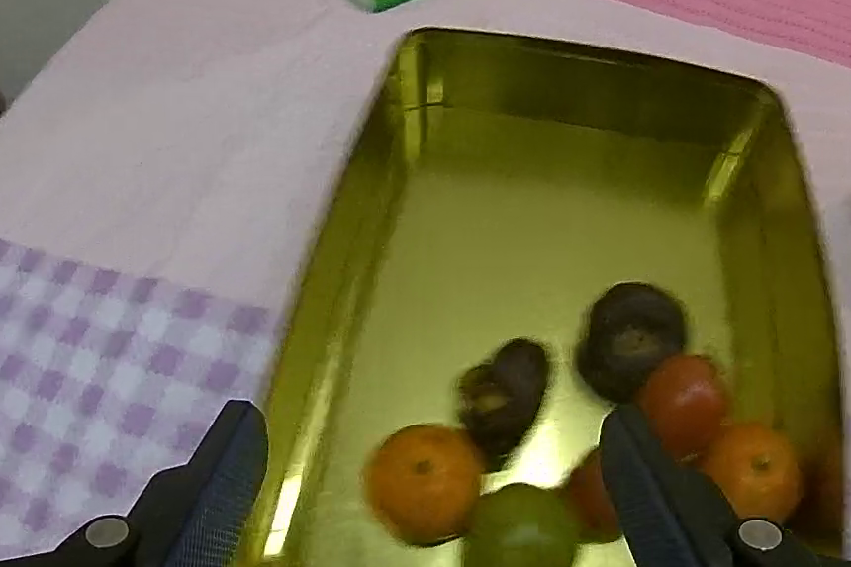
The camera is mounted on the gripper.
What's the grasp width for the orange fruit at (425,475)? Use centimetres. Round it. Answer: 3 cm
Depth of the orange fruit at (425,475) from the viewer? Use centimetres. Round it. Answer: 17 cm
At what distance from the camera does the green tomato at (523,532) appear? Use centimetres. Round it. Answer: 15 cm
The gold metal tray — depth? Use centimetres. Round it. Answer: 27 cm
